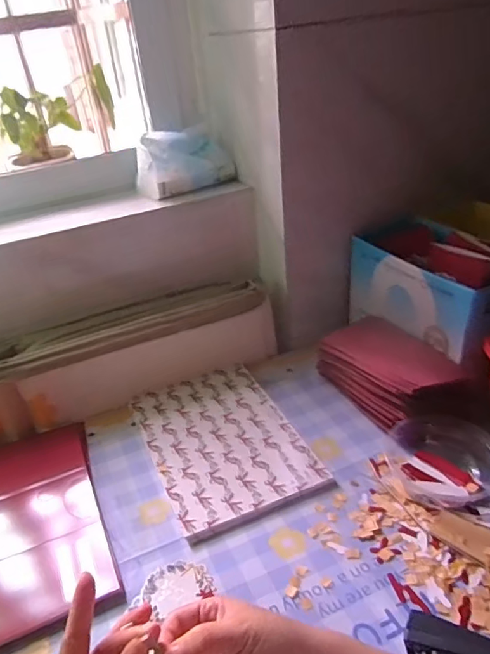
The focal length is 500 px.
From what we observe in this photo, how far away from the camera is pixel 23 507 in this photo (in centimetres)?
52.7

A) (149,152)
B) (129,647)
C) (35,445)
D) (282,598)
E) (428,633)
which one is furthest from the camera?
(149,152)

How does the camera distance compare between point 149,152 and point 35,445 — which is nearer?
point 35,445

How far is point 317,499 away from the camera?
52.3cm

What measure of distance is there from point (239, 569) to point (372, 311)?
42.2 centimetres

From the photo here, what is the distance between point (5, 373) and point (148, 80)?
47.1 cm

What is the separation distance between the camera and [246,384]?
699mm

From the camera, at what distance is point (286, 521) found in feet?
1.645

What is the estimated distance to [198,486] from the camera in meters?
0.542

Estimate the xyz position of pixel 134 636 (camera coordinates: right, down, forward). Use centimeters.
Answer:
(-7.0, 19.5, 29.3)

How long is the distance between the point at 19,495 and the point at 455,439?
1.622ft

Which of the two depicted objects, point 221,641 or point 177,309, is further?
point 177,309

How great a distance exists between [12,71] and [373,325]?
0.809 metres

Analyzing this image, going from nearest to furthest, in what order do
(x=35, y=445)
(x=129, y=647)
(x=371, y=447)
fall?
(x=129, y=647), (x=371, y=447), (x=35, y=445)

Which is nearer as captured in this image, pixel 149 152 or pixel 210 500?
pixel 210 500

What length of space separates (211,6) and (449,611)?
2.481 ft

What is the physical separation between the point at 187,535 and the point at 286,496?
113mm

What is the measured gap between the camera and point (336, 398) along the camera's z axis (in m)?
0.671

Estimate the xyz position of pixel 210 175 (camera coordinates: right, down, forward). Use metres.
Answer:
(-0.052, -0.220, 0.762)

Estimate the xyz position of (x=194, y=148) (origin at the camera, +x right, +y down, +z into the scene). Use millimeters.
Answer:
(-74, -258, 759)

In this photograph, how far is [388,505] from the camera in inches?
19.80

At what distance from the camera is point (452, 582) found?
42.9cm

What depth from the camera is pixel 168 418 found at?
0.651m
